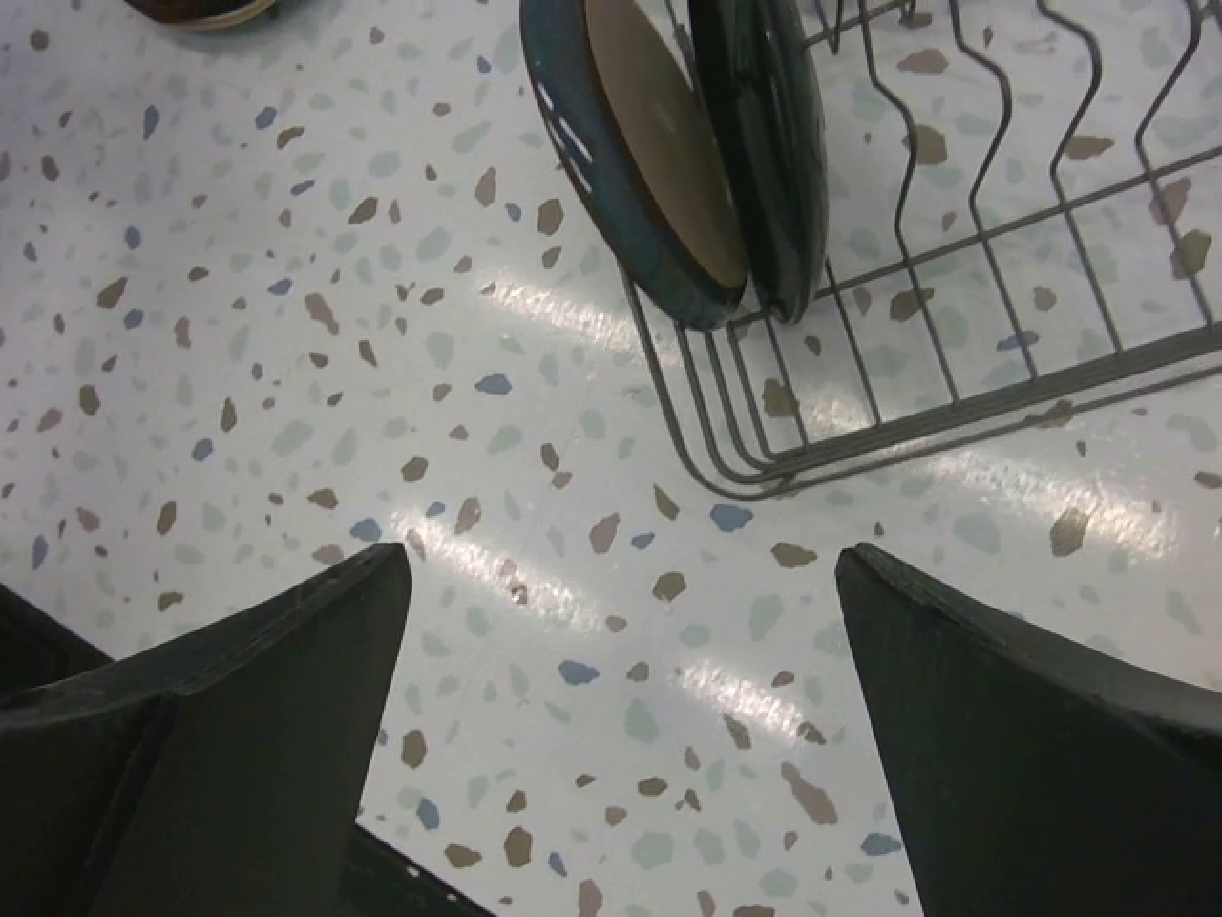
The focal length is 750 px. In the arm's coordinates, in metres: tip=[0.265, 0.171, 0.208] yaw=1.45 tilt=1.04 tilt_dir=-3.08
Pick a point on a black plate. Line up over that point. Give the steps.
Black plate: at (753, 62)
Spot straight below the gripper: (754, 566)
Offset right in the image ≈ 0.023 m
Offset up in the image ≈ 0.143 m
Image right, in the arm's axes = (cos(yaw), sin(yaw)) = (cos(1.45), sin(1.45)) = (0.121, 0.993)
Image up, in the arm's axes = (-sin(yaw), cos(yaw)) = (-0.993, 0.121)
Move = offset right × image right + offset up × image up = 0.023 × (0.121, 0.993) + 0.143 × (-0.993, 0.121) = (-0.139, 0.040) m
New position = tip + move = (0.265, 0.171) + (-0.139, 0.040) = (0.126, 0.211) m
Distance to move = √((-0.139)² + 0.040²) = 0.145 m
Lined up already (within 0.02 m)? 0.145 ≥ 0.02, so no
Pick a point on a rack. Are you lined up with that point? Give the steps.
Rack: at (1062, 304)
Spot straight below the gripper: (754, 566)
Offset right in the image ≈ 0.130 m
Offset up in the image ≈ 0.105 m
Image right, in the arm's axes = (cos(yaw), sin(yaw)) = (cos(1.45), sin(1.45)) = (0.121, 0.993)
Image up, in the arm's axes = (-sin(yaw), cos(yaw)) = (-0.993, 0.121)
Move = offset right × image right + offset up × image up = 0.130 × (0.121, 0.993) + 0.105 × (-0.993, 0.121) = (-0.089, 0.142) m
New position = tip + move = (0.265, 0.171) + (-0.089, 0.142) = (0.176, 0.313) m
Distance to move = √((-0.089)² + 0.142²) = 0.168 m
Lined up (within 0.02 m)? 0.168 ≥ 0.02, so no
